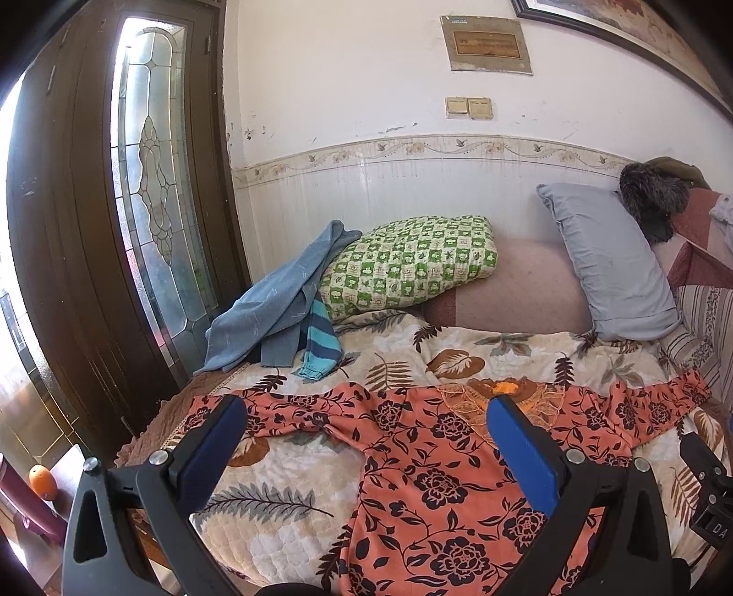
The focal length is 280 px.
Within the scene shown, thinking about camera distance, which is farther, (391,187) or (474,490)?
(391,187)

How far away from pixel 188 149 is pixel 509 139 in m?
1.249

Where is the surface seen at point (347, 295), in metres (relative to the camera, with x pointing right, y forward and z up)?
(-0.047, 0.757, 0.055)

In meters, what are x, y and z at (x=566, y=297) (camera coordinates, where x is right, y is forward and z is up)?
(0.603, 0.685, 0.056)

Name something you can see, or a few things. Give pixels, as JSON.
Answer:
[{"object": "glass-panelled door", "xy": [151, 193]}]

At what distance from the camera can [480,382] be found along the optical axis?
1.778ft

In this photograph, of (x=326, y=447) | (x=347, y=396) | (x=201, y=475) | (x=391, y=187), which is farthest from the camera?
(x=391, y=187)

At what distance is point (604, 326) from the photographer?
556mm

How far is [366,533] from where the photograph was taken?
11.39 inches

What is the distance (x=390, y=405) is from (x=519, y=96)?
44.70 inches

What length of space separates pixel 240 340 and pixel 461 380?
0.550m

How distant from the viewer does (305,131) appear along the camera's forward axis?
0.993 meters

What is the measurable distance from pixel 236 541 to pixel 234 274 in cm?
115.8

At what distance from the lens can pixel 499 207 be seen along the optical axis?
91.7 cm

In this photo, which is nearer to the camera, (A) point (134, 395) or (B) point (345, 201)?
(A) point (134, 395)

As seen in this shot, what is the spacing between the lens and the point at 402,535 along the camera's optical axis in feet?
0.940

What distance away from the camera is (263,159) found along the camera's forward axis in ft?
3.603

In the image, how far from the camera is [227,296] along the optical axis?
1.188 m
